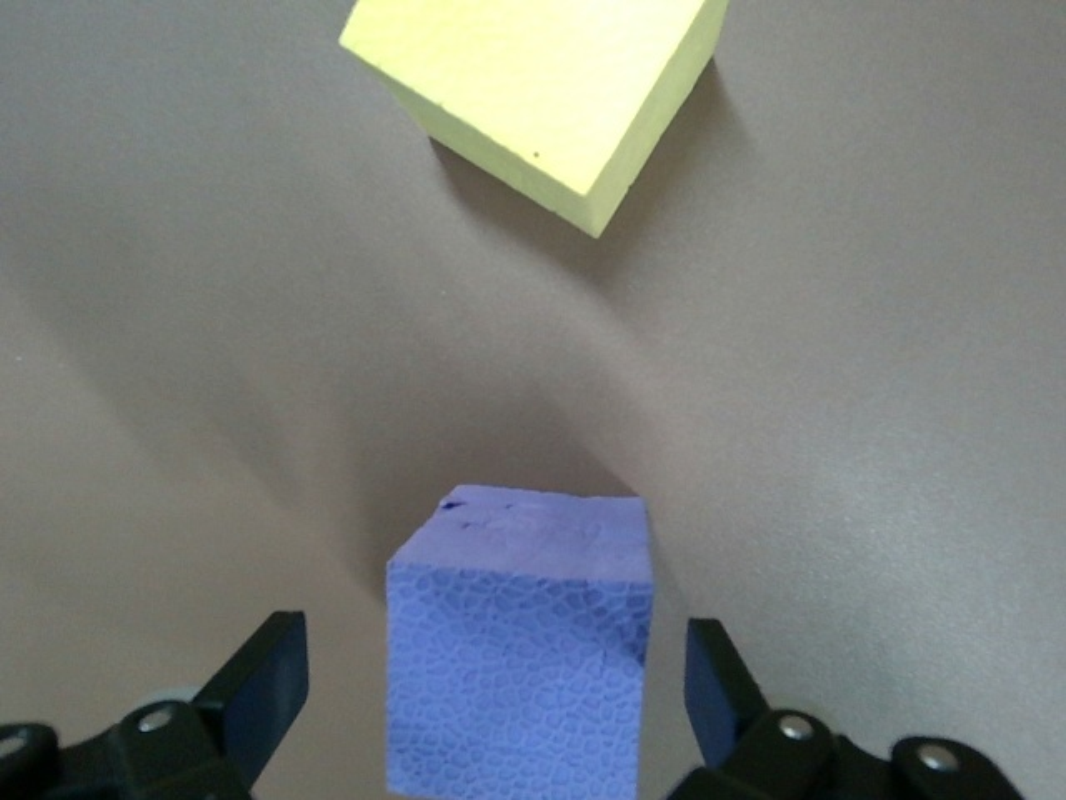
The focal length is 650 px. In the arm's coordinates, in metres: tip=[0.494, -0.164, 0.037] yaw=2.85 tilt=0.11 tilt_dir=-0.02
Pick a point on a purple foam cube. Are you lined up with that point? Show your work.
Purple foam cube: pixel (520, 592)
Where the gripper would land: (497, 651)
Offset right in the picture ≈ 0.009 m
Offset up in the picture ≈ 0.023 m
Picture right, in the arm's axes = (cos(yaw), sin(yaw)) = (cos(2.85), sin(2.85)) = (-0.958, 0.287)
Picture up, in the arm's axes = (-sin(yaw), cos(yaw)) = (-0.287, -0.958)
Move = offset right × picture right + offset up × picture up = 0.009 × (-0.958, 0.287) + 0.023 × (-0.287, -0.958) = (-0.015, -0.019) m
New position = tip + move = (0.494, -0.164) + (-0.015, -0.019) = (0.479, -0.183) m
Distance to move = √((-0.015)² + (-0.019)²) = 0.024 m
Lined up (within 0.02 m)? 0.024 ≥ 0.02, so no
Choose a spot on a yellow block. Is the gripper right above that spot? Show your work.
Yellow block: pixel (557, 92)
Where the gripper would land: (497, 651)
Offset right in the picture ≈ 0.019 m
Offset up in the picture ≈ 0.127 m
Picture right, in the arm's axes = (cos(yaw), sin(yaw)) = (cos(2.85), sin(2.85)) = (-0.958, 0.287)
Picture up, in the arm's axes = (-sin(yaw), cos(yaw)) = (-0.287, -0.958)
Move = offset right × picture right + offset up × picture up = 0.019 × (-0.958, 0.287) + 0.127 × (-0.287, -0.958) = (-0.055, -0.116) m
New position = tip + move = (0.494, -0.164) + (-0.055, -0.116) = (0.439, -0.280) m
Distance to move = √((-0.055)² + (-0.116)²) = 0.128 m
Lined up (within 0.02 m)? 0.128 ≥ 0.02, so no
